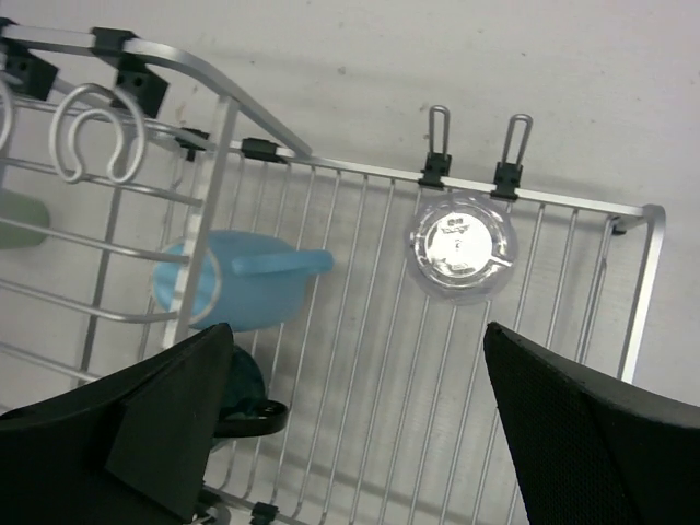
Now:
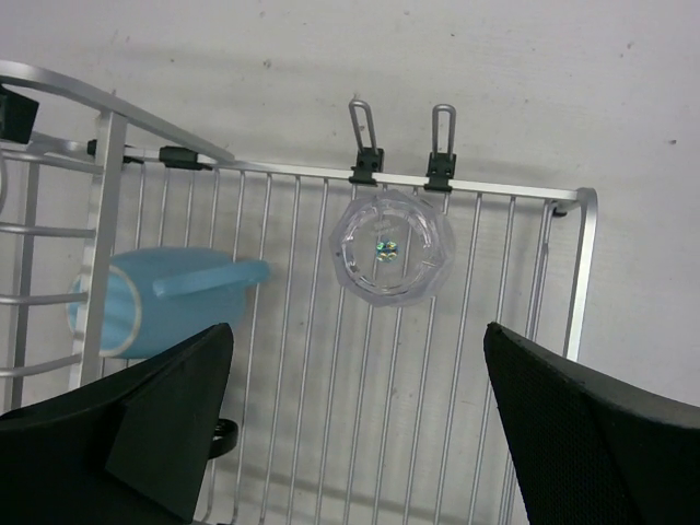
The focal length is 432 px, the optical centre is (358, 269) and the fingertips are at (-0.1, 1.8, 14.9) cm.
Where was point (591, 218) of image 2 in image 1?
[658, 234]
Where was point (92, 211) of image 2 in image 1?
[201, 183]
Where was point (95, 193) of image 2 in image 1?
[207, 167]
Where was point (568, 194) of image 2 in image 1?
[633, 210]
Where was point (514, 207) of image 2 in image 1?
[576, 220]
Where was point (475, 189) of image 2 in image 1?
[540, 199]
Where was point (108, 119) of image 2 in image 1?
[225, 103]
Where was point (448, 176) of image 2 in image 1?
[515, 185]
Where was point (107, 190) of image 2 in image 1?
[217, 166]
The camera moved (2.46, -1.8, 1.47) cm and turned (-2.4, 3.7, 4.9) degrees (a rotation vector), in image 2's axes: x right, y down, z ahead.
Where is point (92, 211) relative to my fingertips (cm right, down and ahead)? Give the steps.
Same point in image 1: (201, 183)
Lens distortion: small
Without the rotation = (201, 183) rotated by (2.4, -3.7, -4.9) degrees = (159, 177)
Disparity in x = 159 - 92 = 67 px
Pixels from centre = 159 - 358 = -199 px
Depth = (focal length * move right - pixels from centre * move ahead) / disparity = (432 * 2.46 - (-199) * 1.47) / 67 = (1062.72 - (-292.53)) / 67 = 1355.25 / 67 = 20.2 cm
Right of the camera ≈ -12.7 cm
Down from the camera ≈ -2.7 cm
Offset = (right, down, depth) - fingertips = (-12.7, -2.7, 20.2) - (-0.1, 1.8, 14.9) = (-12.6, -4.5, 5.3) cm
Between the fingers? no
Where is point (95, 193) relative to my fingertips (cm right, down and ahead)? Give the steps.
Same point in image 1: (207, 167)
Lens distortion: small
Without the rotation = (207, 167) rotated by (2.4, -3.7, -4.9) degrees = (164, 160)
Disparity in x = 164 - 95 = 69 px
Pixels from centre = 164 - 358 = -194 px
Depth = (focal length * move right - pixels from centre * move ahead) / disparity = (432 * 2.46 - (-194) * 1.47) / 69 = (1062.72 - (-285.18)) / 69 = 1347.9 / 69 = 19.5 cm
Right of the camera ≈ -12.1 cm
Down from the camera ≈ -3.5 cm
Offset = (right, down, depth) - fingertips = (-12.1, -3.5, 19.5) - (-0.1, 1.8, 14.9) = (-12.0, -5.3, 4.6) cm
Between the fingers? no
